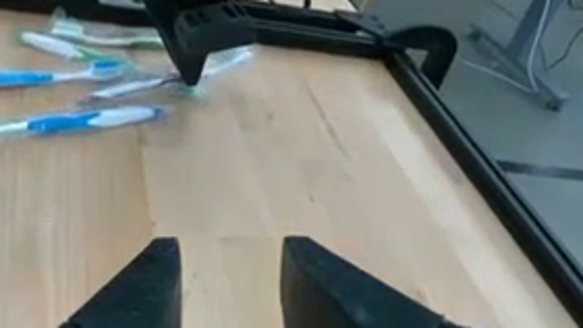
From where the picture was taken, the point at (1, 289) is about 14.4 in away.
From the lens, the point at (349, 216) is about 21.1 in away.
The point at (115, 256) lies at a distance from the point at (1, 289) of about 3.0 in.
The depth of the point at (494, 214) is 23.7 in.
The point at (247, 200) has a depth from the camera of 20.1 in.
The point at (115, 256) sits 16.5 in from the camera.
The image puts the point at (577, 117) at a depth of 121.6 in.
